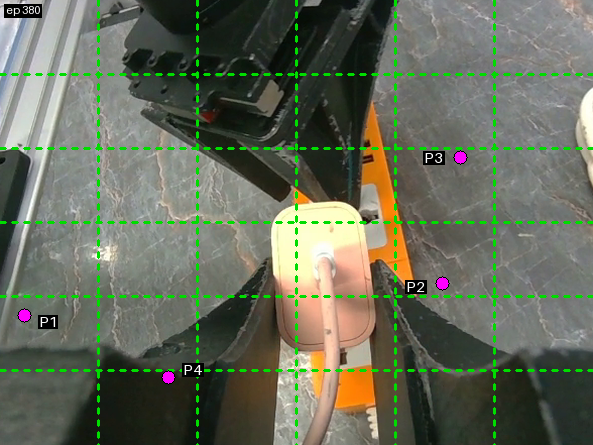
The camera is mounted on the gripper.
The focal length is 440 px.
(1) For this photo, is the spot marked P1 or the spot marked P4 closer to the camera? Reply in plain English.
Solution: The nearer one is the spot marked P4.
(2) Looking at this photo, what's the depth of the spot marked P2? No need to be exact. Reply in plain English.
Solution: It's roughly 21 centimeters from the lens.
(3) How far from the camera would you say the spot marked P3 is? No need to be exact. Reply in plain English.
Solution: That's 24 centimeters.
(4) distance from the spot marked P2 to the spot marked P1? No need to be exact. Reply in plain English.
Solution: Looks like 24 centimeters.
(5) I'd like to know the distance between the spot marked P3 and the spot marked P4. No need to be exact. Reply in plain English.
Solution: 22 centimeters or so.
